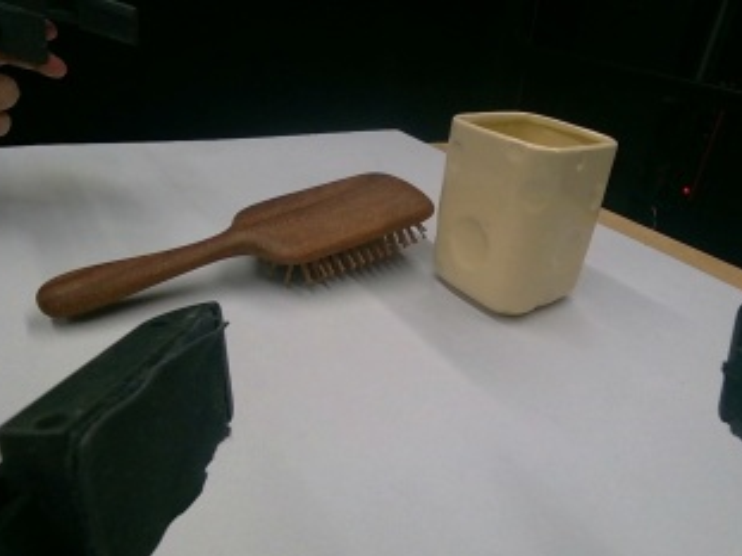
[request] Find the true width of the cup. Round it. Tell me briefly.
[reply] Looks like 10 cm.
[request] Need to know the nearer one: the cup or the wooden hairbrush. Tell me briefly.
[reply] The closer one is the cup.
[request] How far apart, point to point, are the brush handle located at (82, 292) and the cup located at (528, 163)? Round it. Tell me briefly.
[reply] Around 24 cm.
